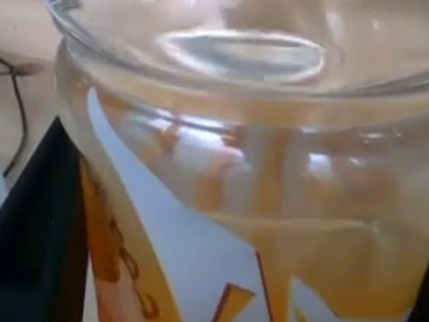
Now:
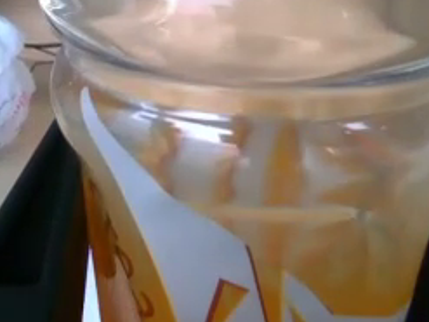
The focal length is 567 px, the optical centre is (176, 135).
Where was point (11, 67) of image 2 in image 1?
out of view
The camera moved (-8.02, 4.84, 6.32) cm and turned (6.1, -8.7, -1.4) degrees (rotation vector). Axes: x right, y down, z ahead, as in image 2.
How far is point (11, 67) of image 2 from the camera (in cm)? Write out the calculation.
Same point in image 1: out of view, so can't triangulate
Estimated depth ≈ 61.3 cm
